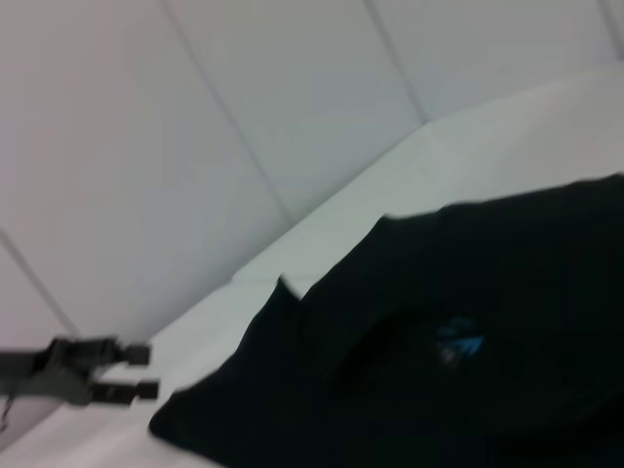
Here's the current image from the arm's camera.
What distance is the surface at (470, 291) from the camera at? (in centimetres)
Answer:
50.2 centimetres
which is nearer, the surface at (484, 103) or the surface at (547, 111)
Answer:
The surface at (547, 111)
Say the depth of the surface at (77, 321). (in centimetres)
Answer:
84.9 centimetres
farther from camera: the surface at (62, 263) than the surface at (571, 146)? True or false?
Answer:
True
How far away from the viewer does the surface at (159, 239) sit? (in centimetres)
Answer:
92.1 centimetres
